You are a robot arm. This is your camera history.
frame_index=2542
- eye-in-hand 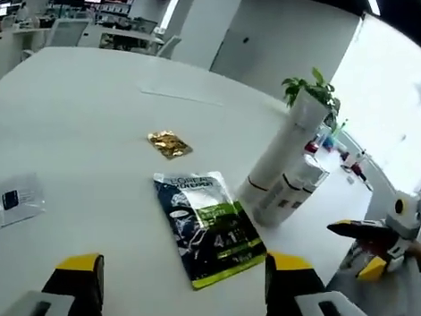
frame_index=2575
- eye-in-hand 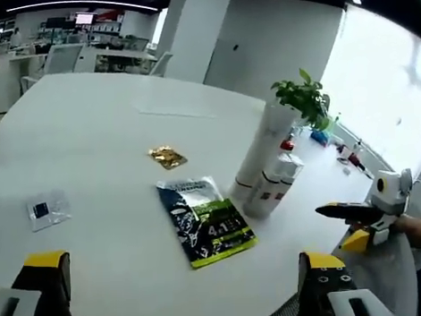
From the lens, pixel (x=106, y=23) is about 3.77m away.
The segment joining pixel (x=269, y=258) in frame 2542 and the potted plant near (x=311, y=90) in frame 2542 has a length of 1.02m.
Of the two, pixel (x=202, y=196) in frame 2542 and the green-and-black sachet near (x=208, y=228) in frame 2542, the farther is pixel (x=202, y=196) in frame 2542.
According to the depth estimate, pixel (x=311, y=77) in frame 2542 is 2.23m from the camera.
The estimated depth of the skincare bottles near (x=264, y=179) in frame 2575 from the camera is 0.29m.
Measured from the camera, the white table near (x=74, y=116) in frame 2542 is 0.27m away.
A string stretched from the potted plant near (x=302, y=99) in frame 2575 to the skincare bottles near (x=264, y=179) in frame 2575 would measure 0.83m.
